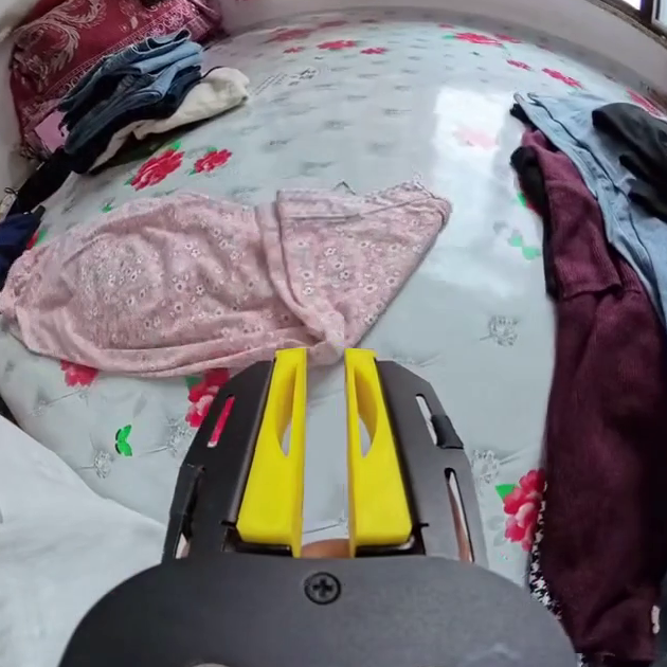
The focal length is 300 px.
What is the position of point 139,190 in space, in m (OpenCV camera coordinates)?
(-0.400, -0.312, 0.507)

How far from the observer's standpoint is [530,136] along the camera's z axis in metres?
0.393

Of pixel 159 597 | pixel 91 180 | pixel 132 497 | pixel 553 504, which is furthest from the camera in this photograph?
pixel 91 180

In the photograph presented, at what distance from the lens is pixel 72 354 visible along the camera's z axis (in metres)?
0.335

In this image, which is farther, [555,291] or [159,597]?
[555,291]

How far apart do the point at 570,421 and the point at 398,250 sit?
0.249 meters

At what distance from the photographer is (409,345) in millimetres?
286

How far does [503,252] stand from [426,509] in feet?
1.132

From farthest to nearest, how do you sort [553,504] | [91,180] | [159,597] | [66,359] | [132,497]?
[91,180]
[66,359]
[132,497]
[553,504]
[159,597]

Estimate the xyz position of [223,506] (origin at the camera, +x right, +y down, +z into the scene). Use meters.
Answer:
(-0.025, 0.040, 0.058)

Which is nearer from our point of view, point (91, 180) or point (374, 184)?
point (374, 184)

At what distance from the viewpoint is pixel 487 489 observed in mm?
222

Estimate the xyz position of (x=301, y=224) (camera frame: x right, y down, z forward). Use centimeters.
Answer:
(-3.8, -13.4, 35.3)

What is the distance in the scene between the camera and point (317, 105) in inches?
20.85

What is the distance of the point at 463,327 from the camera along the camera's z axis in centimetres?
28.7

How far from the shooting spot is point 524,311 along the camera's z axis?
286 millimetres

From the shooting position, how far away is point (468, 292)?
0.302 metres

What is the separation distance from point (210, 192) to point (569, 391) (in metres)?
0.558

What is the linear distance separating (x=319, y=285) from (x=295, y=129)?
381 millimetres

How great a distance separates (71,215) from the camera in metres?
0.550

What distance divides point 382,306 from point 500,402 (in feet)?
0.487

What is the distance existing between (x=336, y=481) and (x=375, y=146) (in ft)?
1.557

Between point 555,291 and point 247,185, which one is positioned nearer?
point 555,291
